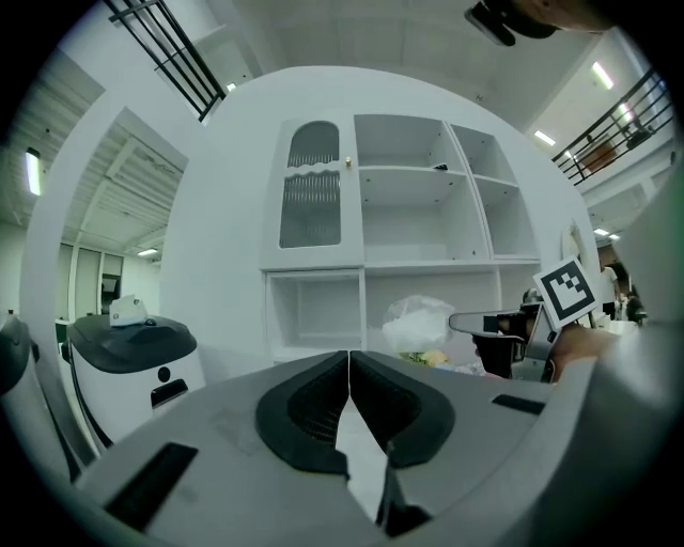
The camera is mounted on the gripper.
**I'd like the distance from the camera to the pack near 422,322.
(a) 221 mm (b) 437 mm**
a

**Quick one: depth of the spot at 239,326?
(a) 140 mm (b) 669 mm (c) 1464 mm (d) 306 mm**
b

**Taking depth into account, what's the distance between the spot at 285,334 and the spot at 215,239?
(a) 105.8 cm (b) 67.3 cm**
b

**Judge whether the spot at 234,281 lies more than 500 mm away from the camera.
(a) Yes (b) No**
a

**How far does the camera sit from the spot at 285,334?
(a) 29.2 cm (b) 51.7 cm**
b

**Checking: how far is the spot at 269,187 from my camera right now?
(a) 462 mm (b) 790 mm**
a

